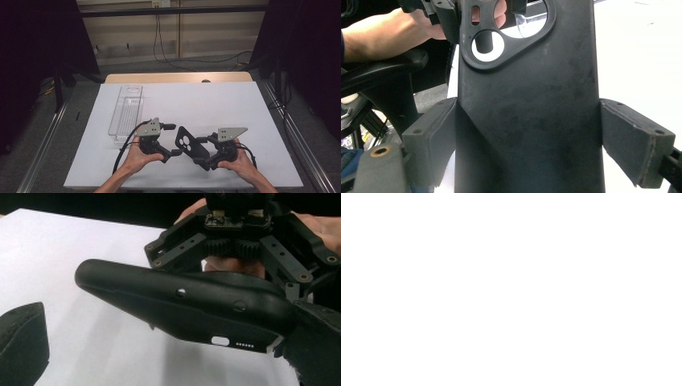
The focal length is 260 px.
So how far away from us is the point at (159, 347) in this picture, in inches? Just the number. 10.0
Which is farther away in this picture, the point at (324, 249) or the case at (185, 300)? point at (324, 249)
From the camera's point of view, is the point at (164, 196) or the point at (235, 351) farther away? point at (164, 196)
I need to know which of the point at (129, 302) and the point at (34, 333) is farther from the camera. point at (129, 302)
